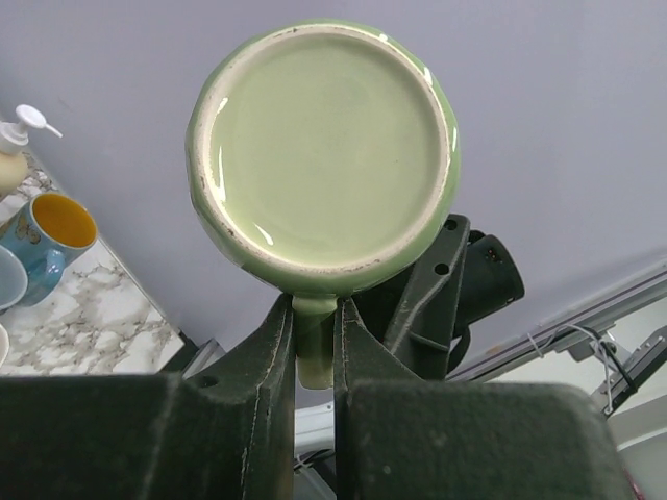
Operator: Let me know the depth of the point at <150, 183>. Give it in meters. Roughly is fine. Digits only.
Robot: 0.71
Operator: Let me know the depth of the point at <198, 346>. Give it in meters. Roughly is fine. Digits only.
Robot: 0.79
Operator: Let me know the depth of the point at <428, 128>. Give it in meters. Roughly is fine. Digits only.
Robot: 0.12
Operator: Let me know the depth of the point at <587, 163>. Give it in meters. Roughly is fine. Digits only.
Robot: 0.60
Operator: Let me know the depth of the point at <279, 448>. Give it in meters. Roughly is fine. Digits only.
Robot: 0.09
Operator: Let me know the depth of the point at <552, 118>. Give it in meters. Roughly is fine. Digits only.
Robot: 0.59
